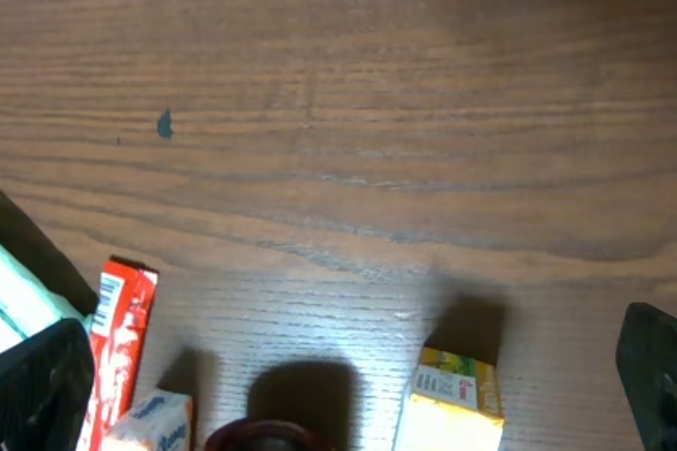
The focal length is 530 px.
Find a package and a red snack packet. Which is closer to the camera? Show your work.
Package: pixel (453, 419), depth ≈ 20.8 cm
Red snack packet: pixel (126, 282), depth ≈ 29.9 cm
Compare the depths: 20.8 < 29.9
Closer: package
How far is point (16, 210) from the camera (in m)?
0.319
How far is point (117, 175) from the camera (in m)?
0.303
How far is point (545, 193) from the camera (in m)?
0.252
